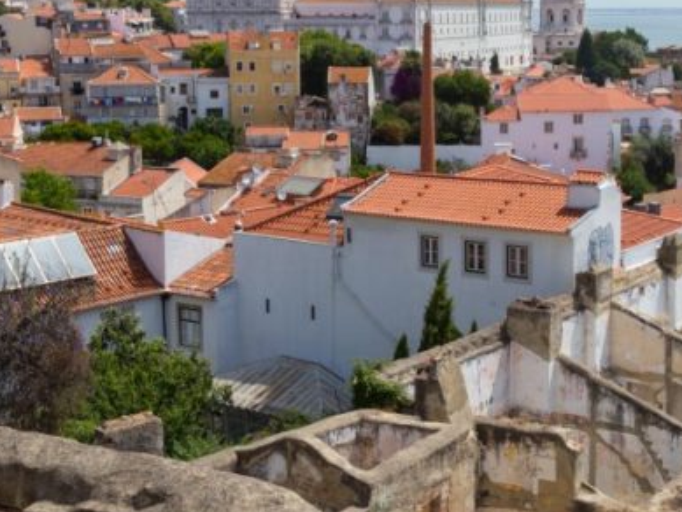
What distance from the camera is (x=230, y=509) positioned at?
7659mm

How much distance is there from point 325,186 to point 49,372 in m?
14.6

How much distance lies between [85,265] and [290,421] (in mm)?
7543

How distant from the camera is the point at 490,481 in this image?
14742 millimetres

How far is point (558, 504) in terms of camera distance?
46.9ft

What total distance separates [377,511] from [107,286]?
1747 centimetres

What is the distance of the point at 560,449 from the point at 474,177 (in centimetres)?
1492

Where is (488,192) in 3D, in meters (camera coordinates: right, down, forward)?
(3.02, -1.31, 27.62)

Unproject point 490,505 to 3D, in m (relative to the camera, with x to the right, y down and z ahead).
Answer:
(1.63, 2.73, 14.73)

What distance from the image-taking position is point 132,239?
3057cm

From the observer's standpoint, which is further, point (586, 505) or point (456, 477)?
point (456, 477)

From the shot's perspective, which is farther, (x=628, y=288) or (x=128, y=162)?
(x=128, y=162)

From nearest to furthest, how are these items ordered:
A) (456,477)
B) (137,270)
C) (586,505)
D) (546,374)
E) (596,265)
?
1. (586,505)
2. (456,477)
3. (546,374)
4. (596,265)
5. (137,270)

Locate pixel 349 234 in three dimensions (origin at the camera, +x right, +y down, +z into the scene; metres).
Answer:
(0.20, -0.45, 28.25)

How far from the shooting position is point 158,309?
29.7 m

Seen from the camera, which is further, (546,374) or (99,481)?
(546,374)

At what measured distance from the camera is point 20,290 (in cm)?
2540

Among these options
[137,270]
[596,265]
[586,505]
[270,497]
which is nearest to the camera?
[270,497]

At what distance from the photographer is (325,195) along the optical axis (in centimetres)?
3220

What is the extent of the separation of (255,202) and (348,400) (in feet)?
65.1

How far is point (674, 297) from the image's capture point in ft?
80.4

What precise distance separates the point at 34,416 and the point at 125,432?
9805 millimetres

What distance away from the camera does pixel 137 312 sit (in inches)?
1146
